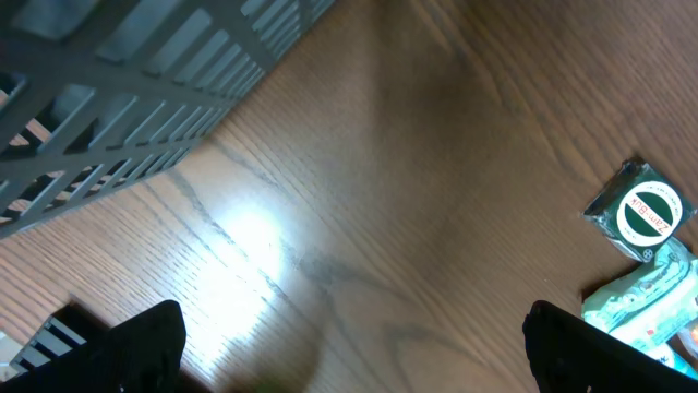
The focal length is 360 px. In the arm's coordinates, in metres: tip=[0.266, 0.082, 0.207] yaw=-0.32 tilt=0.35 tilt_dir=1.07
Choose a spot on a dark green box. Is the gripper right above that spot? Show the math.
Dark green box: at (638, 211)
Spot straight below the gripper: (333, 207)
Error right in the picture ≈ 0.256 m
Error up in the picture ≈ 0.002 m
Picture right, in the arm's axes = (cos(yaw), sin(yaw)) = (cos(-0.32), sin(-0.32)) = (0.949, -0.315)
Picture up, in the arm's axes = (-sin(yaw), cos(yaw)) = (0.315, 0.949)
Move = error right × picture right + error up × picture up = 0.256 × (0.949, -0.315) + 0.002 × (0.315, 0.949) = (0.244, -0.079) m
New position = tip + move = (0.266, 0.082) + (0.244, -0.079) = (0.510, 0.003) m
Distance to move = √(0.244² + (-0.079)²) = 0.256 m
Lined up (within 0.02 m)? 0.256 ≥ 0.02, so no
